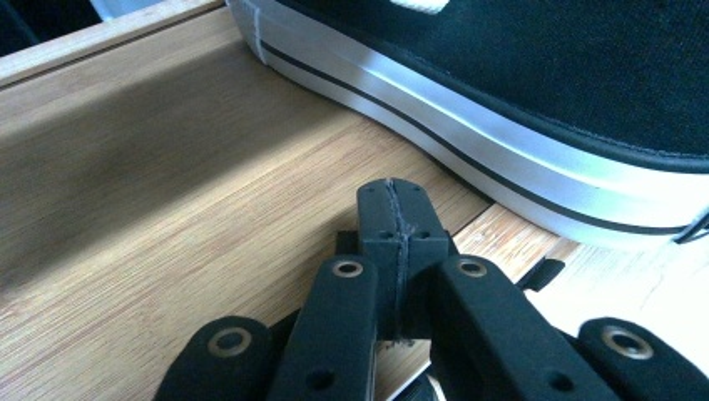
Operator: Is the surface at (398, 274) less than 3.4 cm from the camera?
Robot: Nope.
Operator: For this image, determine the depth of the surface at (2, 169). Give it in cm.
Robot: 13.9 cm.
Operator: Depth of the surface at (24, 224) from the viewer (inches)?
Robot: 4.9 in.
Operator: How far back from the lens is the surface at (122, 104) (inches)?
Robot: 6.3 in.
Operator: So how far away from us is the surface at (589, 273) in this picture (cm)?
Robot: 29.6 cm.
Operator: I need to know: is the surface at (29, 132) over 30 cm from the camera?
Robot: Nope.
